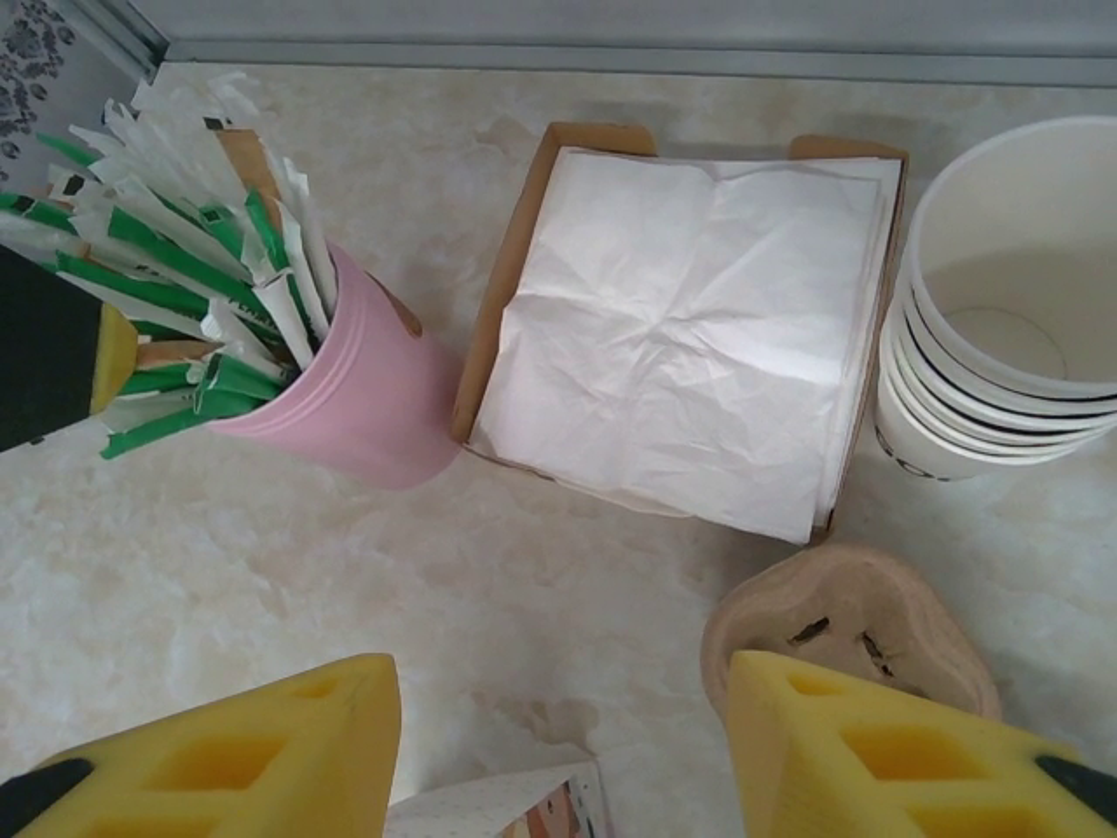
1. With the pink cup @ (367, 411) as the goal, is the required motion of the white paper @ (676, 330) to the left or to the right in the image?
Left
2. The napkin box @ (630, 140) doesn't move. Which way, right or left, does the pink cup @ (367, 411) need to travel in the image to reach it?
Right
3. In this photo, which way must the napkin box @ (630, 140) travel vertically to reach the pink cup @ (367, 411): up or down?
Down
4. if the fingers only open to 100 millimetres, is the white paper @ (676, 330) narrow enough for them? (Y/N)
N
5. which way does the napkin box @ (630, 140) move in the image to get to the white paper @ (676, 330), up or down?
Down
